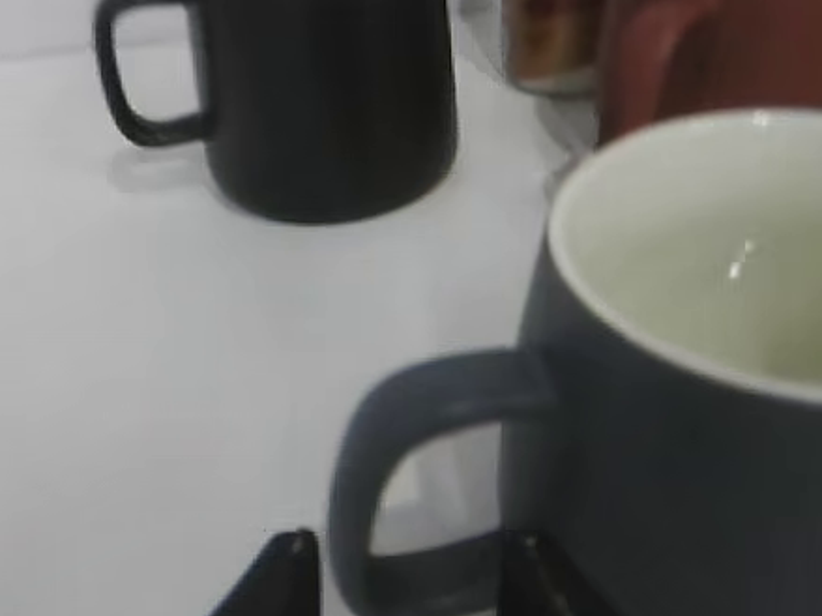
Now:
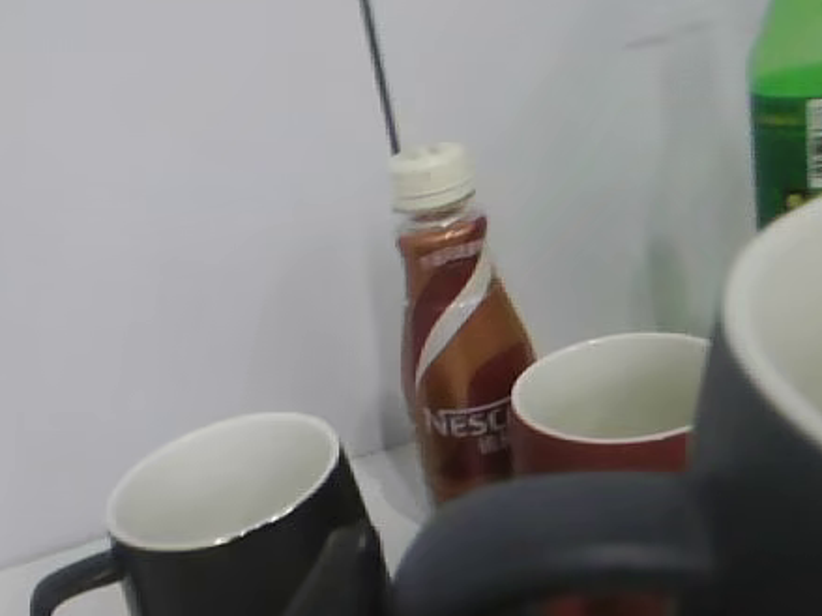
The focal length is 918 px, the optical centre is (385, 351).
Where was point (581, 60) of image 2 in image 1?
out of view
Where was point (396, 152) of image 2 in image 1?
out of view
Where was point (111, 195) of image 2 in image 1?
out of view
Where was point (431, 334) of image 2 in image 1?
out of view
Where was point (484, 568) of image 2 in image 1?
on the gripper
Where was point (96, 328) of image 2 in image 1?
out of view
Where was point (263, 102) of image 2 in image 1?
out of view
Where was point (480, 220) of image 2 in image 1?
out of view
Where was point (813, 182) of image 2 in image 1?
out of view
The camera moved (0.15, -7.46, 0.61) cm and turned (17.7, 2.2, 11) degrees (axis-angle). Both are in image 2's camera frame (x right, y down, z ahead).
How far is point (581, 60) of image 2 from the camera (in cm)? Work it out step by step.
Same point in image 1: out of view, so can't triangulate
Depth ≈ 43.7 cm
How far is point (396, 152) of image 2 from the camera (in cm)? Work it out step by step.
Same point in image 1: out of view, so can't triangulate
Depth ≈ 43.5 cm
